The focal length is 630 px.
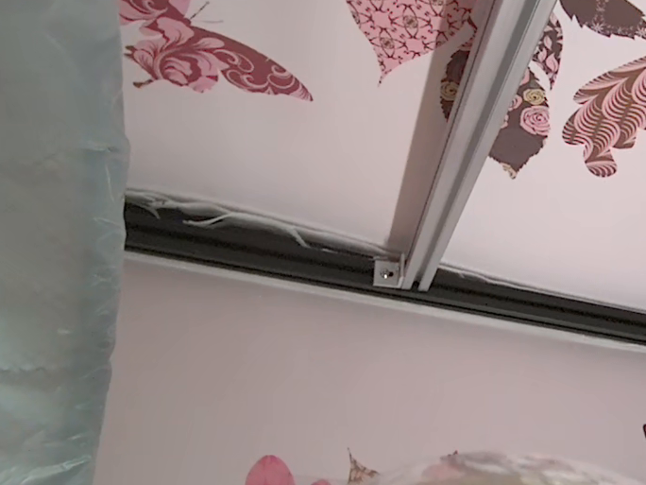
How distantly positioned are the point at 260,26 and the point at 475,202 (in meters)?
0.24

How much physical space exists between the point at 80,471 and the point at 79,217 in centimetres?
6.5

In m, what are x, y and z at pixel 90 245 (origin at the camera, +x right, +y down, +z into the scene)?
(-0.057, 0.001, 0.187)

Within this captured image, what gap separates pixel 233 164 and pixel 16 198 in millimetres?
480

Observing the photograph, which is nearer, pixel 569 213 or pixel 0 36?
pixel 0 36

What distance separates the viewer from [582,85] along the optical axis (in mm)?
429

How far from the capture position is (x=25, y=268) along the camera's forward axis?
184 millimetres

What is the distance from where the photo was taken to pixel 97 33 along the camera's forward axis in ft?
0.52

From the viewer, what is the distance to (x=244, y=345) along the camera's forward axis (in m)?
0.72

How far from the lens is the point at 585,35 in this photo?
390mm

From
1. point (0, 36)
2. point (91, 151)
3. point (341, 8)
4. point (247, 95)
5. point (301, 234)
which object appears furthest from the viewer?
point (301, 234)

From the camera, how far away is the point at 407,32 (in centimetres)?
44.0

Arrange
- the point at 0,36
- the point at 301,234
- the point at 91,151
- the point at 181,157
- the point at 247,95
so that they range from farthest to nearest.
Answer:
the point at 301,234 > the point at 181,157 > the point at 247,95 > the point at 91,151 > the point at 0,36

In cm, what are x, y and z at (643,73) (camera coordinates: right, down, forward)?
(22.2, -11.2, 40.1)

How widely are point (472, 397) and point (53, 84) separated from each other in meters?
0.61

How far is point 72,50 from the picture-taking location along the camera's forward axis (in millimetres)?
159

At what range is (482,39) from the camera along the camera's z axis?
370mm

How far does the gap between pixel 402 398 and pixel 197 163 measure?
30.8cm

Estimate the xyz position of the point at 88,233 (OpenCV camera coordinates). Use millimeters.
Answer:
(-57, -2, 185)

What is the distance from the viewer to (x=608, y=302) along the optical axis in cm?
70.5

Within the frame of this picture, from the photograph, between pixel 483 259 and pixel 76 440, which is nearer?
pixel 76 440

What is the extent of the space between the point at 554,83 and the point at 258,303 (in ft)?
1.36
